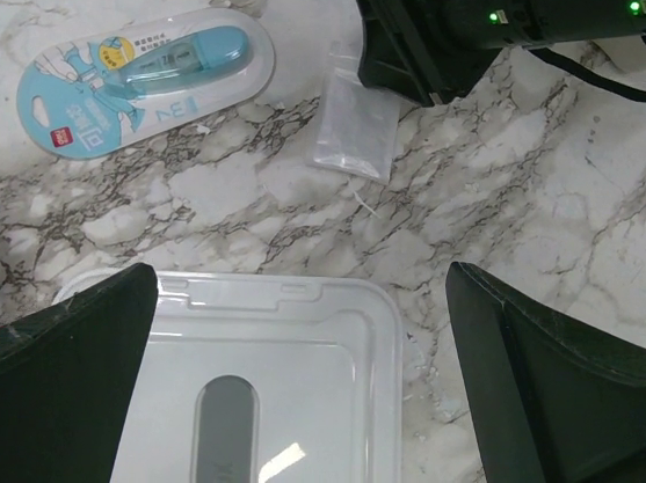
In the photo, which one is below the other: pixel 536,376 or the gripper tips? pixel 536,376
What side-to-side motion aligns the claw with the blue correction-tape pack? 12.2 cm to the left
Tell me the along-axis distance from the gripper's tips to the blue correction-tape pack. 18.7 cm
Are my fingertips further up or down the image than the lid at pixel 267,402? up
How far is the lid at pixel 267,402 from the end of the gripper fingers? 18.2 cm
